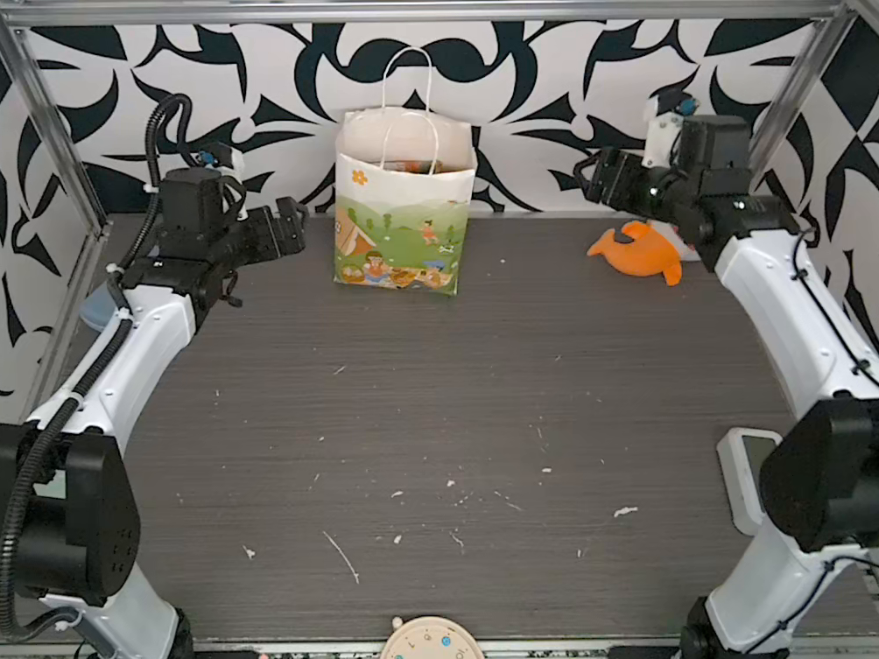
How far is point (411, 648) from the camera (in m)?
0.758
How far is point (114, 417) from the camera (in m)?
0.490
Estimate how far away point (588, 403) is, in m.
1.004
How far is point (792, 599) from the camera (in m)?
0.574
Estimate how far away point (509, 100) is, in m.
1.100
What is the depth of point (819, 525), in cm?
49.7
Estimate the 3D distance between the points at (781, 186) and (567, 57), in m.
0.437
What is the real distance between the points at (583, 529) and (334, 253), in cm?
54.4
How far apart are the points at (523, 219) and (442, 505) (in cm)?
58.5
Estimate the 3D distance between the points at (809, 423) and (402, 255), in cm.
63.5
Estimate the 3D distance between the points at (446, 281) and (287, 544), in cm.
46.6
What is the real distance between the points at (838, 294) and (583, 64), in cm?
51.0
